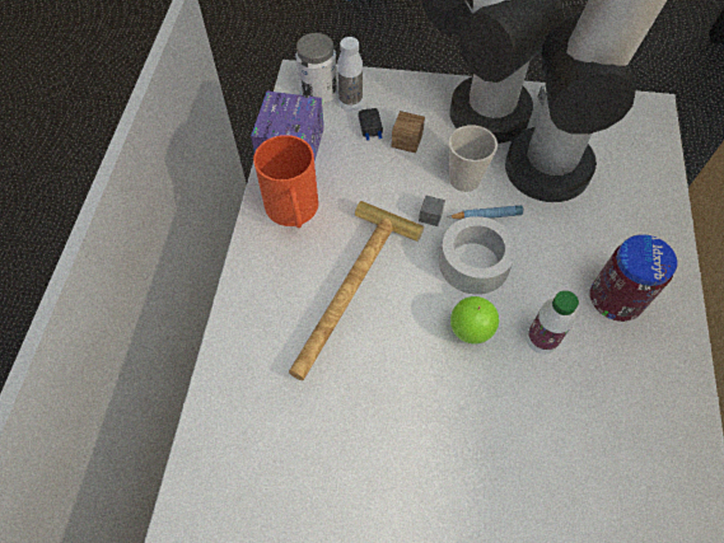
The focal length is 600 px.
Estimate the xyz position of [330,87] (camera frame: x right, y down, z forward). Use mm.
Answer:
(-57, -326, 1084)

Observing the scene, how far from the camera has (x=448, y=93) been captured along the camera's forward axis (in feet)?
3.699

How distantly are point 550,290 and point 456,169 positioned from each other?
240 mm

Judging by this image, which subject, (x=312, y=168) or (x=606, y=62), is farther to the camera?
(x=312, y=168)

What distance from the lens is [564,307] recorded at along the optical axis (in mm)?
762

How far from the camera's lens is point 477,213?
96.6 centimetres

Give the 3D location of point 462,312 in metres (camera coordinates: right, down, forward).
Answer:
(0.139, 0.057, 0.827)

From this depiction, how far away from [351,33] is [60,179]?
1.274 metres

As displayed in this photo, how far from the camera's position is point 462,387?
0.830m

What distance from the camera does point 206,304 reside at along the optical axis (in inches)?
52.00

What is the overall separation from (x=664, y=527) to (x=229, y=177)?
109.2cm

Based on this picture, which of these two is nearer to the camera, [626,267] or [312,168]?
[626,267]

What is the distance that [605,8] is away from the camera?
748 mm

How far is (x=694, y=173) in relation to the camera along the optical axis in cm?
213.2

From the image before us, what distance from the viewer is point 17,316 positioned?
1842 mm

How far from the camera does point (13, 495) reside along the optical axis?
0.685m

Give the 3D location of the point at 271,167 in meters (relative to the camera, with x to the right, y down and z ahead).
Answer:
(-0.144, -0.166, 0.965)

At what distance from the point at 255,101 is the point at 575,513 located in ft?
6.447

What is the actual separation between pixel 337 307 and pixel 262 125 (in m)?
0.338

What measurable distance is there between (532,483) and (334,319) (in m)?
0.346
